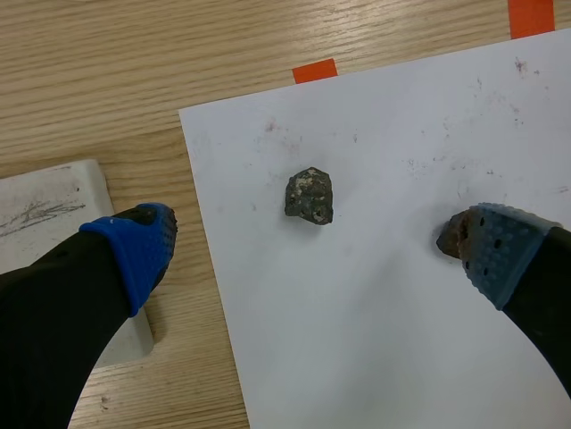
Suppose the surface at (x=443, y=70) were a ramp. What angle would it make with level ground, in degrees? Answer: Roughly 0°
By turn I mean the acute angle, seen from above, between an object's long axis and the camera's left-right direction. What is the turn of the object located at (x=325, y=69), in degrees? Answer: Roughly 14°
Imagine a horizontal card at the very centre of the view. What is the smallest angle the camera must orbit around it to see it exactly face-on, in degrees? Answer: Roughly 7°
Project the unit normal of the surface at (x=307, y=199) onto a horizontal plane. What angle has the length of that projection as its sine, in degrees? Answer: Roughly 14°
